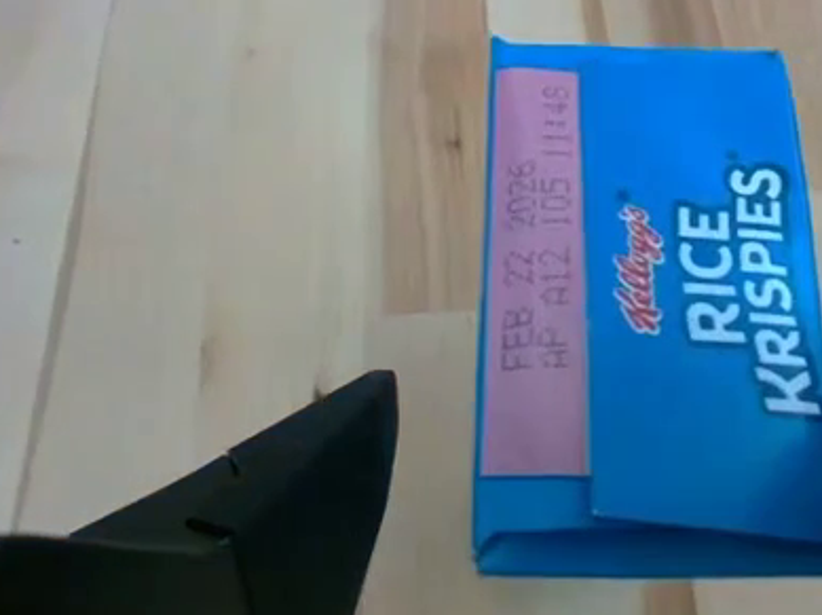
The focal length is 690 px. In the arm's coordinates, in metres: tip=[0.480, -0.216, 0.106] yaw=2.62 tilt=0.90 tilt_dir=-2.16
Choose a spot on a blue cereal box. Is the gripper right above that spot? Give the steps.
Blue cereal box: at (658, 466)
Spot straight below the gripper: (579, 400)
Error right in the image: about 0.005 m
Error up in the image: about -0.018 m
Image right, in the arm's axes = (cos(yaw), sin(yaw)) = (cos(2.62), sin(2.62)) = (-0.867, 0.498)
Image up, in the arm's axes = (-sin(yaw), cos(yaw)) = (-0.498, -0.867)
Move = error right * image right + error up * image up = 0.005 * (-0.867, 0.498) + (-0.018) * (-0.498, -0.867) = (0.005, 0.018) m
Target = tip + move = (0.480, -0.216) + (0.005, 0.018) = (0.485, -0.198) m
Distance to move = sqrt(0.005^2 + 0.018^2) = 0.019 m
Lined up (within 0.02 m)? 0.019 < 0.02, so yes
